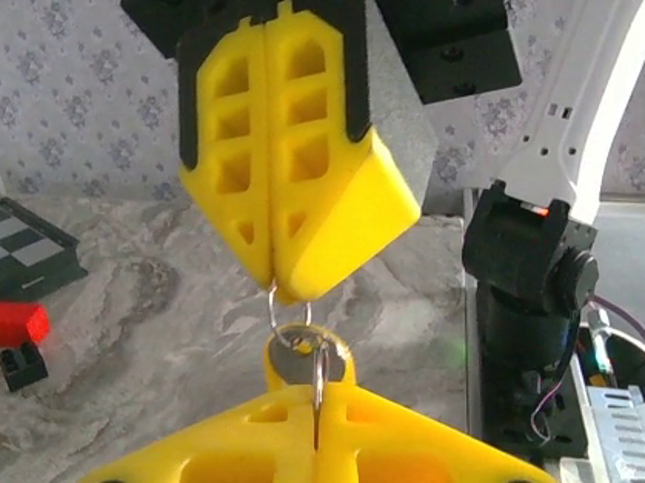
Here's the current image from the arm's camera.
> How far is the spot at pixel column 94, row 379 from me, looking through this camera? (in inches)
~20.2 in
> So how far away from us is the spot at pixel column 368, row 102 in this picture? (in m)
~0.125 m
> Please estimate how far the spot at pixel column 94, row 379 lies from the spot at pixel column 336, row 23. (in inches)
~18.1 in
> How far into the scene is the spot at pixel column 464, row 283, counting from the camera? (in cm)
~61.0 cm
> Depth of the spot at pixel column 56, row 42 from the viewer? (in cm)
~79.5 cm
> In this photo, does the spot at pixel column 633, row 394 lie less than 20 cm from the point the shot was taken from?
no
